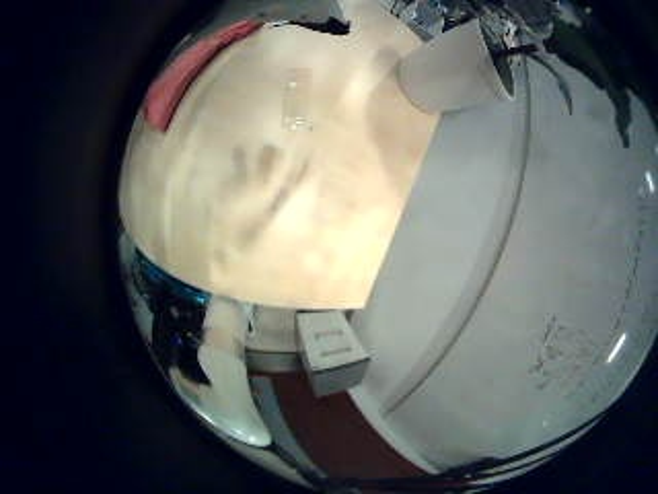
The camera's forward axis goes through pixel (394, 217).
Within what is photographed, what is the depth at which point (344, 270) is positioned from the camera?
328mm

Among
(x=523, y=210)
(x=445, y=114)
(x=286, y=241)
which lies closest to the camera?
(x=286, y=241)

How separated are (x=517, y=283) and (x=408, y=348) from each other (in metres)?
0.705

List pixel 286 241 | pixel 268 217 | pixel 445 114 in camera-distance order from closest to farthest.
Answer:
1. pixel 268 217
2. pixel 286 241
3. pixel 445 114

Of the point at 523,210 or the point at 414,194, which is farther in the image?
the point at 414,194

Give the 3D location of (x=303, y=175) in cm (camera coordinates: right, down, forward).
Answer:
(-15.6, -7.1, 23.5)

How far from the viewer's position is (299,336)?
2.652 feet

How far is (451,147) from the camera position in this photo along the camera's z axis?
85.5cm

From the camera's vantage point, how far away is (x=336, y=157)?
10.25 inches

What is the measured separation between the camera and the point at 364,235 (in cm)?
34.0

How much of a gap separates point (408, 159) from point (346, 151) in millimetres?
153

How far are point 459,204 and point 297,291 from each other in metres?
0.752

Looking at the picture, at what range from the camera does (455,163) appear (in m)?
0.815

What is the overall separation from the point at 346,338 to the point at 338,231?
1029mm

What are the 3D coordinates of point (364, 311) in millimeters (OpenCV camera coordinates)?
(-230, 729, 1067)

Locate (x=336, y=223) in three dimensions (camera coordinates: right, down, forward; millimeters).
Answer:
(-115, 12, 293)

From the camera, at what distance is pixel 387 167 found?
33.0 centimetres

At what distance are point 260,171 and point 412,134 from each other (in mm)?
326

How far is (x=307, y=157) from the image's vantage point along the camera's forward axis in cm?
23.1

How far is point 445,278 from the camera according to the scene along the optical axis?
28.06 inches

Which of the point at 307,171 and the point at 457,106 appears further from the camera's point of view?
the point at 457,106

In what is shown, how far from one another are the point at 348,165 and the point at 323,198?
77mm

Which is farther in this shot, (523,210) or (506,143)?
(506,143)
